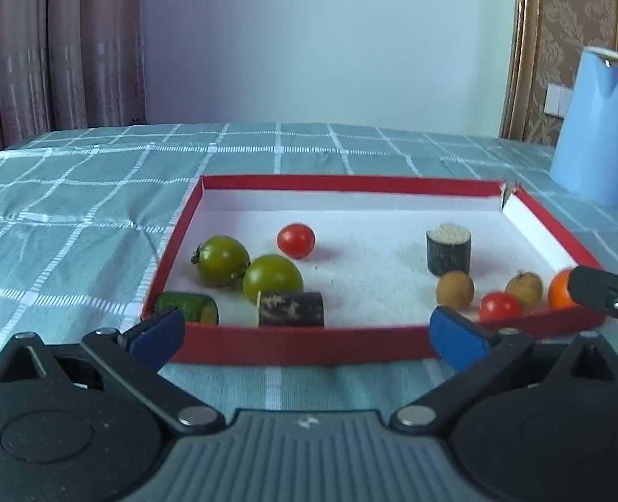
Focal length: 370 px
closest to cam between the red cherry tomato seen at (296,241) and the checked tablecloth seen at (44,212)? red cherry tomato
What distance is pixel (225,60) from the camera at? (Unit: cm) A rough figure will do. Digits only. 108
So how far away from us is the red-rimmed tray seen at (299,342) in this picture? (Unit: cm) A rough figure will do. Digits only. 18
